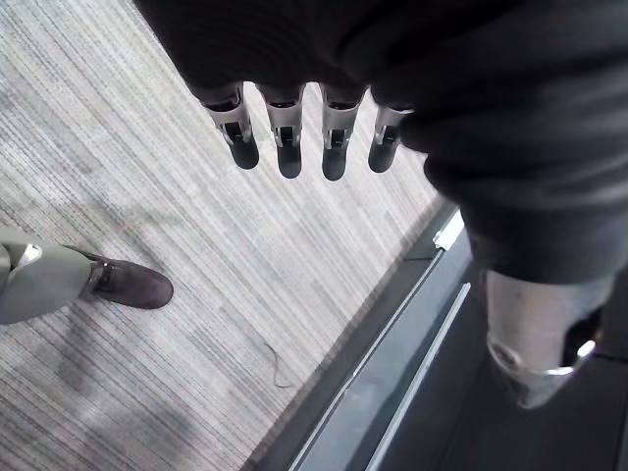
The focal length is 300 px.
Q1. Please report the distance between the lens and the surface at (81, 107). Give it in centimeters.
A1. 46.9 cm, roughly.

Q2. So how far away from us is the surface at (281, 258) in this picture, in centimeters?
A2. Maybe 62.4 cm.

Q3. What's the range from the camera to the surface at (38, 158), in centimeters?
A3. Roughly 43.7 cm.

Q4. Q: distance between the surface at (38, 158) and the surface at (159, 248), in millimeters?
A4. Looks like 207 mm.

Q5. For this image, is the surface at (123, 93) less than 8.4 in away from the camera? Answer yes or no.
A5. no

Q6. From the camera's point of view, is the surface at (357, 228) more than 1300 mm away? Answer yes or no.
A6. no

